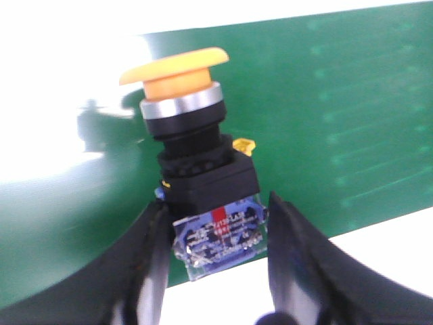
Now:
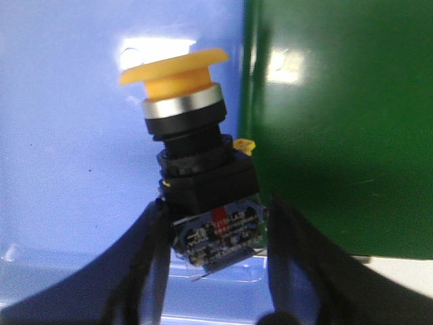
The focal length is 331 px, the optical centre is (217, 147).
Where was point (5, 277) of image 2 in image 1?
out of view
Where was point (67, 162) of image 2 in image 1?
out of view
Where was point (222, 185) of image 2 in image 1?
moved
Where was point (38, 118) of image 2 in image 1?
out of view
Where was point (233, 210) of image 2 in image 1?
moved
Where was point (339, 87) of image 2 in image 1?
out of view
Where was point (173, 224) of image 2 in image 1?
moved
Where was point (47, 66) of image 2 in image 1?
out of view
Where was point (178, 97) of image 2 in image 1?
moved
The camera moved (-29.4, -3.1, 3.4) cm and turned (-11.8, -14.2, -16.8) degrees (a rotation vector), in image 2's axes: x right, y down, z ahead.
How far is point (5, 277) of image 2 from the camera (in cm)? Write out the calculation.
Same point in image 1: out of view, so can't triangulate
Depth ≈ 25.8 cm
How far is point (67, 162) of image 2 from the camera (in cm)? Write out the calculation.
Same point in image 1: out of view, so can't triangulate
Depth ≈ 24.7 cm
